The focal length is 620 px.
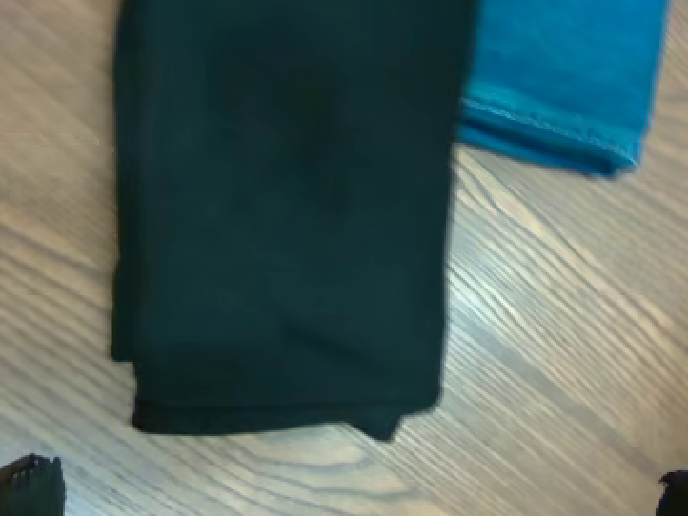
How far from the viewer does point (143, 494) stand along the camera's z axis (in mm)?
292

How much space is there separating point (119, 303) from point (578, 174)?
9.94 inches

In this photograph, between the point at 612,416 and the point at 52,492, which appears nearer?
the point at 52,492

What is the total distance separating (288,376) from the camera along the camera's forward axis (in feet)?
0.882

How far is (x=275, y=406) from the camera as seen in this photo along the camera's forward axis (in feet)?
0.884

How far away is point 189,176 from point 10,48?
11.9 centimetres

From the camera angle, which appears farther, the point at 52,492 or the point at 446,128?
the point at 446,128

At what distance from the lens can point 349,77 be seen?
0.254 m

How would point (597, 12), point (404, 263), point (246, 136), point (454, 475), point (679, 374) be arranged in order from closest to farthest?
point (246, 136) → point (404, 263) → point (597, 12) → point (454, 475) → point (679, 374)

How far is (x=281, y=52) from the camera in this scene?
0.248 m

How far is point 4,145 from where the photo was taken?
0.944 feet

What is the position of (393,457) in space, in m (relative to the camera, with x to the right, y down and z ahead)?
(0.026, 0.104, 0.318)

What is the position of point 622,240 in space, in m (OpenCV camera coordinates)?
(0.161, -0.010, 0.353)

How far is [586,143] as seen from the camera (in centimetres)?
30.4

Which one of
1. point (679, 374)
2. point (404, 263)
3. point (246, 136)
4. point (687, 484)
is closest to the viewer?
point (687, 484)

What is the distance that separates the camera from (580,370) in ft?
1.126

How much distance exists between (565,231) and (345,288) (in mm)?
147

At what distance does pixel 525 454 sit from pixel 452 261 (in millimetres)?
113

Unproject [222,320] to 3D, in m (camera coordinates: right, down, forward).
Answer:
(-0.051, 0.026, 0.259)

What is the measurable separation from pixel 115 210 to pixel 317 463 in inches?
6.24

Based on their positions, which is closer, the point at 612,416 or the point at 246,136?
the point at 246,136

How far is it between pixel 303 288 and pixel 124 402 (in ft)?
0.348

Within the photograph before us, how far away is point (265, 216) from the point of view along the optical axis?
259mm
